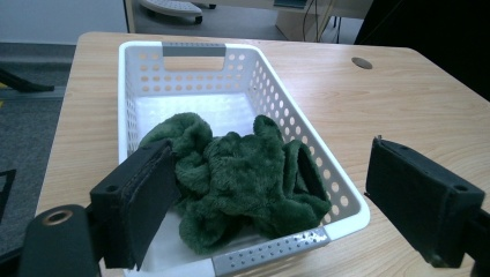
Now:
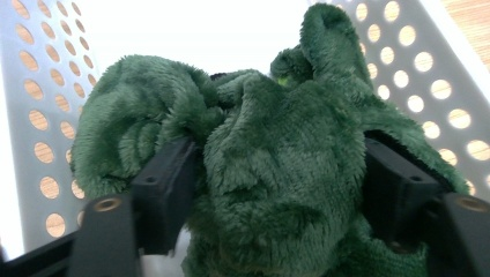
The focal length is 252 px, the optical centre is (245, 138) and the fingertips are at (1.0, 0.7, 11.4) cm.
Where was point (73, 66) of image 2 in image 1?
[134, 118]
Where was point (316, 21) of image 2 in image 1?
[260, 120]
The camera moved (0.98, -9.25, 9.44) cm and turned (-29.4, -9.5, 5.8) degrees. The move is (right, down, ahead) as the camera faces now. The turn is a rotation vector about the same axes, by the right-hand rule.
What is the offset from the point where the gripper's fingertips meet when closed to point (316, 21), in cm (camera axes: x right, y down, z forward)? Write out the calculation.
Match in image 1: (260, 120)
Lens distortion: small
Corrected for the turn = (260, 120) rotated by (29.4, 9.5, -5.8) degrees = (301, -36)
Shift in y = -36 - 21 = -57 px
Pixels from centre = -36 - 138 = -174 px
Depth = (focal length × move down - pixels from centre × move ahead) / shift = (252 × (-9.25) - (-174) × 9.44) / (-57) = (-2331 - (-1642.56)) / (-57) = -688.44 / (-57) = 12.1 cm
Right of the camera = (x - centre x) × depth / focal length = (316 - 245) × 12.1 / 252 = 3.4 cm
Down from the camera = (y - centre y) × depth / focal length = (21 - 138) × 12.1 / 252 = -5.6 cm
Offset = (right, down, depth) - fingertips = (3.4, -5.6, 12.1) - (1.0, 0.7, 11.4) = (2.4, -6.3, 0.7) cm
Would closing now pinch that exact spot? no
